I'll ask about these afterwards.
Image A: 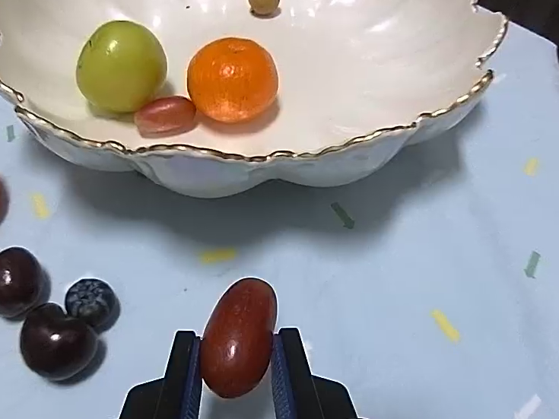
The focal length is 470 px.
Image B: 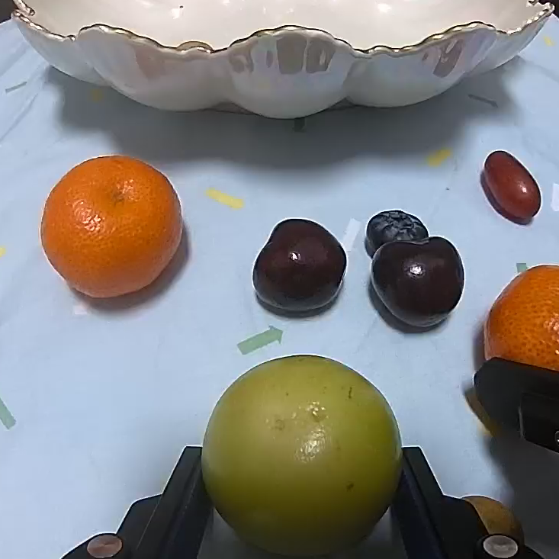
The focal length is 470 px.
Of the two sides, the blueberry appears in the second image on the right.
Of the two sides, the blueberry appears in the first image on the left.
